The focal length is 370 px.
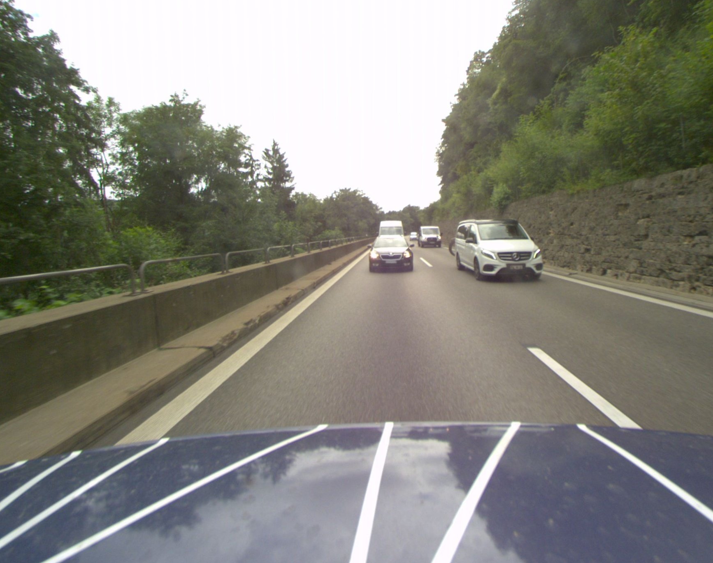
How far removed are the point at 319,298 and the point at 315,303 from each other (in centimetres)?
62

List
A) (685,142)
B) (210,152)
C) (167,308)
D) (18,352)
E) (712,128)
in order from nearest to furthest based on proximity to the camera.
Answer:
1. (18,352)
2. (167,308)
3. (712,128)
4. (685,142)
5. (210,152)

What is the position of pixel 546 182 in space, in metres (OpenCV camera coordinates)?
(8.98, -4.63, 16.42)

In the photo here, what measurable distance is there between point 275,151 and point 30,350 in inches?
1881

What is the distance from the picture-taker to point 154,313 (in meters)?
5.14

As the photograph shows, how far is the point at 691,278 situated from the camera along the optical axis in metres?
7.32

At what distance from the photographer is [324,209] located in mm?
50271

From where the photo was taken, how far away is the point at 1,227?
9914 mm

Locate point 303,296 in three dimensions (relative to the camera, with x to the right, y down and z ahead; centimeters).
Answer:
(-130, 36, 991)

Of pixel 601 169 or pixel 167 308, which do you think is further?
pixel 601 169

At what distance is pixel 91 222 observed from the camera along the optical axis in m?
11.1

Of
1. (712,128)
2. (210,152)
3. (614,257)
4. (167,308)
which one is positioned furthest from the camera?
(210,152)

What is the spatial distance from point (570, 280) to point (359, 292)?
656 cm

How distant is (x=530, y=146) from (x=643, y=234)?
11047mm

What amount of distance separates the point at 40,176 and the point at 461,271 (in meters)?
12.9

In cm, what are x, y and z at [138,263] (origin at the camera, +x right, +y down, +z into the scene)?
(-709, -67, 1311)

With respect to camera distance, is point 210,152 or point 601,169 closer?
point 601,169

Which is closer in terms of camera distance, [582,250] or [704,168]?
[704,168]

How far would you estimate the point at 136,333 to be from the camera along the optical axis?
4.81m

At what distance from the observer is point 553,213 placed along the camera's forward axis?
48.7 feet

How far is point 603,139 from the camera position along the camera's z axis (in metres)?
11.2

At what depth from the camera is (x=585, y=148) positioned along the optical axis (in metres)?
13.3

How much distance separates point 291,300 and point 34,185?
20.9 ft
